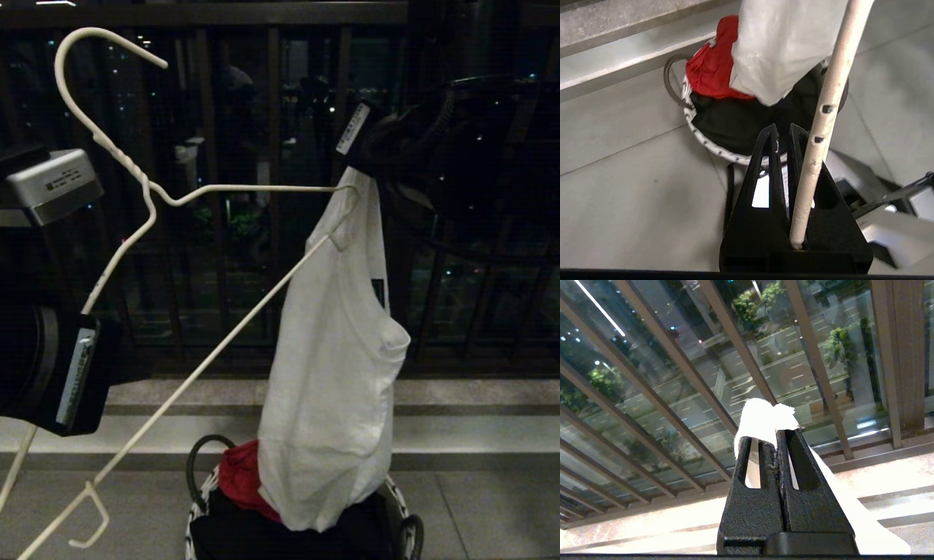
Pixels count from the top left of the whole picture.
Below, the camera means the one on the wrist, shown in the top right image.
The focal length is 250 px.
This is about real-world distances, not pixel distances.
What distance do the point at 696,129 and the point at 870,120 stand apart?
2.479ft

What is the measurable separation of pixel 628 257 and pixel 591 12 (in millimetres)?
751

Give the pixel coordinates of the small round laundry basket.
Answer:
(704, 141)

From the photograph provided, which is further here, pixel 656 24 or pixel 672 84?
pixel 672 84

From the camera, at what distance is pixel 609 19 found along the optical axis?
28.23 inches

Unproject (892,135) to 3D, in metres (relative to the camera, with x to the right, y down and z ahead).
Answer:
(0.613, -0.020, 1.027)

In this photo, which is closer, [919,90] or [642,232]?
[642,232]

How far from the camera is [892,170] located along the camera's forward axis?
1000mm

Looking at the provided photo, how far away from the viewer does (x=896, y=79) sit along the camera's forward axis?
3.512ft

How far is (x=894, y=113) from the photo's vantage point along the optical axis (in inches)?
41.12

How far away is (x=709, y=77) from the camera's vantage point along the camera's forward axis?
24.81 inches

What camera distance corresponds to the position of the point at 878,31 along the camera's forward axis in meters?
1.103

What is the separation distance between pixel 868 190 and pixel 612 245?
0.829 metres

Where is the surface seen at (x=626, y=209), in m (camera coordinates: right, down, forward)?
(-0.409, 0.237, 0.872)

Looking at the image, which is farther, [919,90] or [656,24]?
[919,90]

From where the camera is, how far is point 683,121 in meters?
0.956

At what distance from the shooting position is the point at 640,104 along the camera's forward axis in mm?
955

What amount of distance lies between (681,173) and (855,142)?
69.1 centimetres
